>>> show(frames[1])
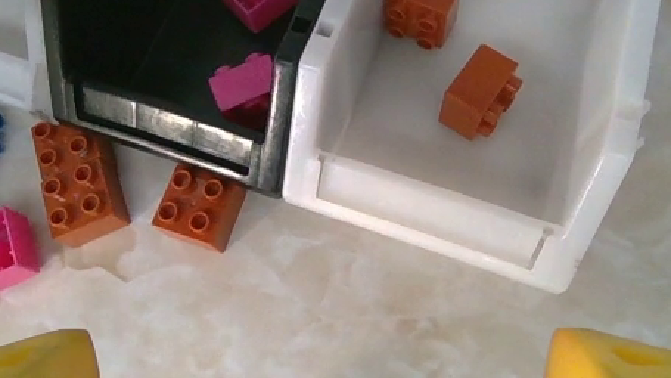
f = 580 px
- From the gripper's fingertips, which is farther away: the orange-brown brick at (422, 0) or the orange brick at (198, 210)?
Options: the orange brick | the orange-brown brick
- the orange-brown brick
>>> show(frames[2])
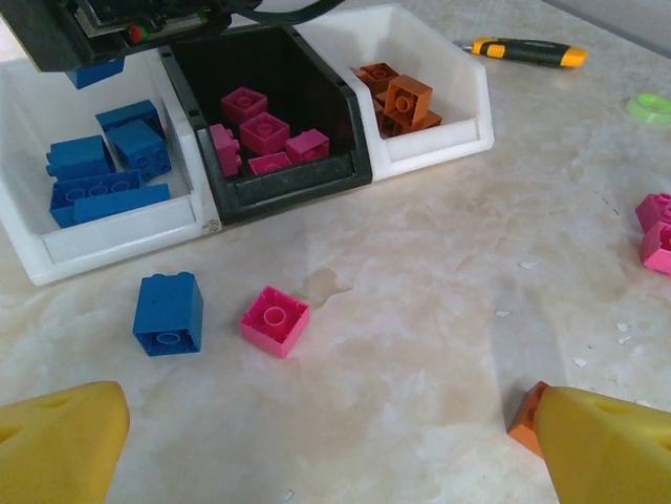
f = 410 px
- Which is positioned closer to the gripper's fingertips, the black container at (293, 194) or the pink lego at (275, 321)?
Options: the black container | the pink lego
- the pink lego
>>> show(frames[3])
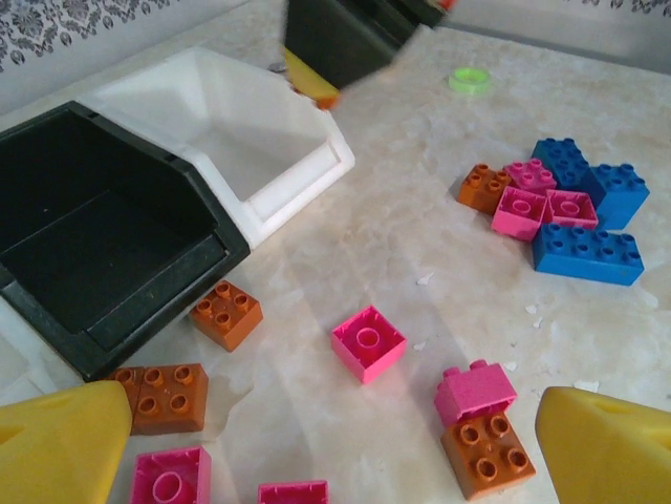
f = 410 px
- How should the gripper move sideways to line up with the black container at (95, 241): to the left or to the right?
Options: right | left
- left
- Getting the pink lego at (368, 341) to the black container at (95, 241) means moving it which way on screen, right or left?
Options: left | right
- left
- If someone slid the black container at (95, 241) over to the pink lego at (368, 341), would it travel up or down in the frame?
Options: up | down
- down
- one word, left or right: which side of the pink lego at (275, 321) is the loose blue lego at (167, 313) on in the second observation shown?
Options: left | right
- left
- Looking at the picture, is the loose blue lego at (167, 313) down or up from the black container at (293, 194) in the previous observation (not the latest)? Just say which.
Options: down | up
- down
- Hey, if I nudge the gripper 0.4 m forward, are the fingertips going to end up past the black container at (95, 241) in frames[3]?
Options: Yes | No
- Yes
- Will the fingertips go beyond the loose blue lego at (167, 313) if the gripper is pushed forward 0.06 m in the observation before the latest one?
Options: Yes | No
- No
